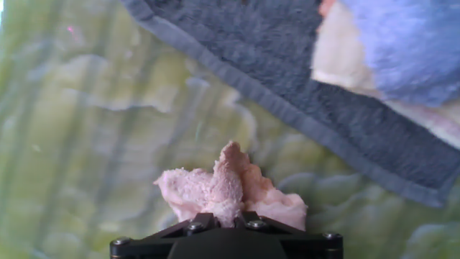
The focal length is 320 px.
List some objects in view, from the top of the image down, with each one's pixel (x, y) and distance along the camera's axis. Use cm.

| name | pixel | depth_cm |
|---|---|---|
| blue cloth | [412, 47] | 18.1 |
| dark gray towel | [262, 49] | 24.7 |

